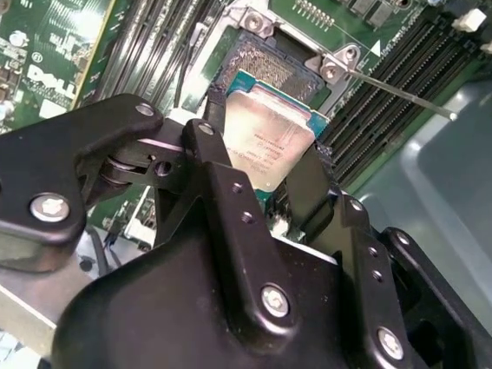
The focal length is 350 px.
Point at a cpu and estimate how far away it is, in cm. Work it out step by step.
Position in the image: (265, 151)
Opposite edges: (225, 101), (298, 161)
Span in the image = √((298 - 225)² + (161 - 101)²) = 94 px
True span ≈ 4.2 cm
Distance from the camera = focal length × true span / span in the image = 350 × 4.2 / 94 = 15.6 cm
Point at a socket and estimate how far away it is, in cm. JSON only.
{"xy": [264, 61], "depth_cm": 17.6}
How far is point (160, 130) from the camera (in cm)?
10.8
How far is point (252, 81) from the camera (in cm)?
13.9
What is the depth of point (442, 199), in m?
0.168
